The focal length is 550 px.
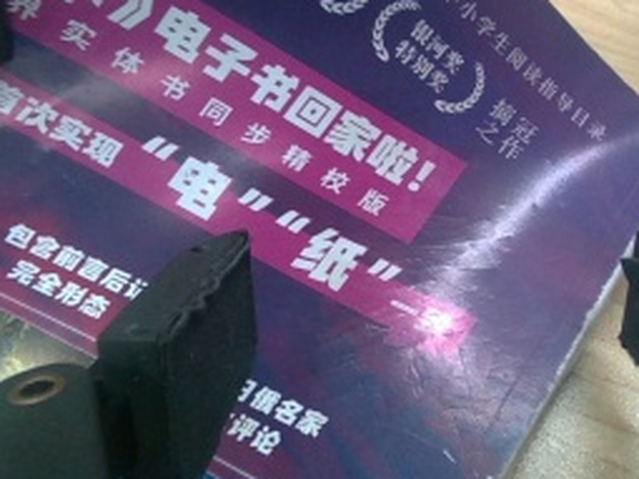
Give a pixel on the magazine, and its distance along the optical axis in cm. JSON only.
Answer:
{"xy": [342, 184], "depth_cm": 12.4}

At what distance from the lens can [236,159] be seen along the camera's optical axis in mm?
121

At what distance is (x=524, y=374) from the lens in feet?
0.353

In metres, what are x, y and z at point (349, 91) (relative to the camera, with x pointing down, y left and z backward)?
(-0.033, -0.007, -0.120)

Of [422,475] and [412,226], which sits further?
[412,226]

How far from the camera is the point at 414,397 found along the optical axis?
10.8 centimetres

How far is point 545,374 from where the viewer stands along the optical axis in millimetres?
107

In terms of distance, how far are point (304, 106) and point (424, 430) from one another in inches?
2.83

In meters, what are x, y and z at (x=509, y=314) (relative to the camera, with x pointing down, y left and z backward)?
(0.016, -0.040, -0.110)

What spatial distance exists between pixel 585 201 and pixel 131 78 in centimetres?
10.0

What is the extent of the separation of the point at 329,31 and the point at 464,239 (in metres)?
0.053

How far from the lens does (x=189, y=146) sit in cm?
12.0

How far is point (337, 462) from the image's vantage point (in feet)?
0.341

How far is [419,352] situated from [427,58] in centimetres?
6.5

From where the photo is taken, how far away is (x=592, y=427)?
0.339 ft

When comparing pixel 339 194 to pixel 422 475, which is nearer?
pixel 422 475

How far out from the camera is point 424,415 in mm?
106
